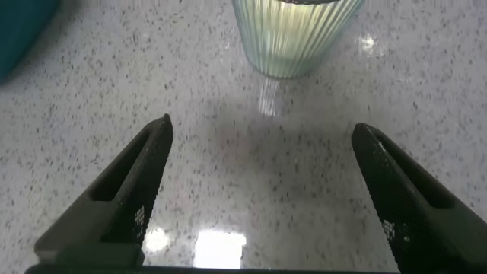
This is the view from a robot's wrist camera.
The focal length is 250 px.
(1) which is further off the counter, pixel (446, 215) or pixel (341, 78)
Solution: pixel (446, 215)
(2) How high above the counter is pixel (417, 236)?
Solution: approx. 0.122 m
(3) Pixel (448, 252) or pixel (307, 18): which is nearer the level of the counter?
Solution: pixel (307, 18)
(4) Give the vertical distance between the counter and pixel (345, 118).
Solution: approx. 0.000 m
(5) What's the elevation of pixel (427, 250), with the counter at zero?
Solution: approx. 0.126 m
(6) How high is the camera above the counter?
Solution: approx. 0.205 m
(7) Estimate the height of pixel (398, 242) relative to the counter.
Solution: approx. 0.112 m
